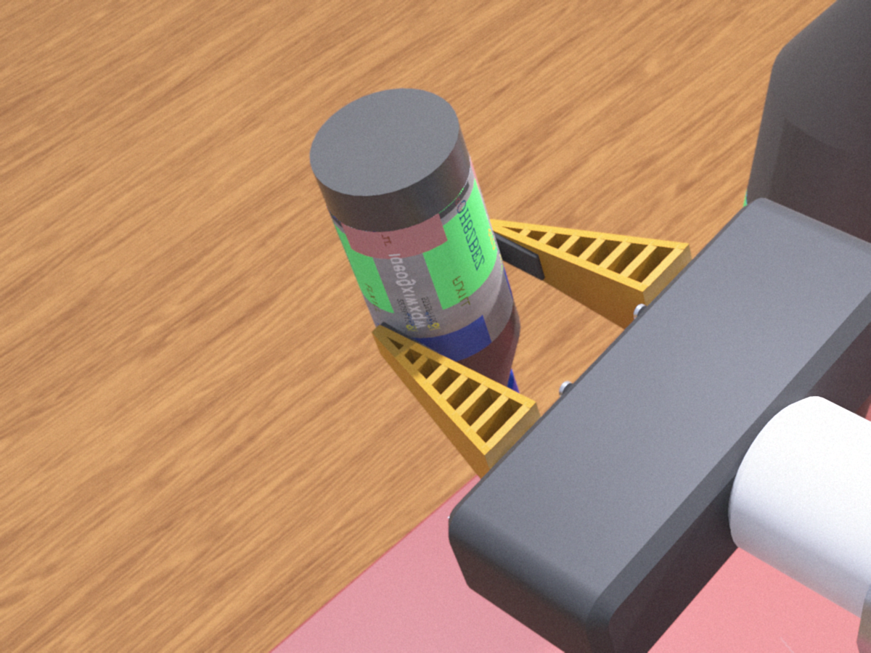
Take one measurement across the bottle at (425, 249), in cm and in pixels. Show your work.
True size: about 4.4 cm
Edge pixels: (353, 272), (492, 228)
Size in the image = sqrt((492 - 353)^2 + (272 - 228)^2) = 146 px
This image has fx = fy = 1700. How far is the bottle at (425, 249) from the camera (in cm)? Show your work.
Depth = focal length * true size / size in the image = 1700 * 4.4 / 146 = 51.2 cm
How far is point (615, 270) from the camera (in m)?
0.519
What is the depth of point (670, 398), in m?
0.466
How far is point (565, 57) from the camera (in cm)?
221.7
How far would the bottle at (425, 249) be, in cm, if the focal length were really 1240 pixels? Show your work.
Depth = focal length * true size / size in the image = 1240 * 4.4 / 146 = 37.4 cm
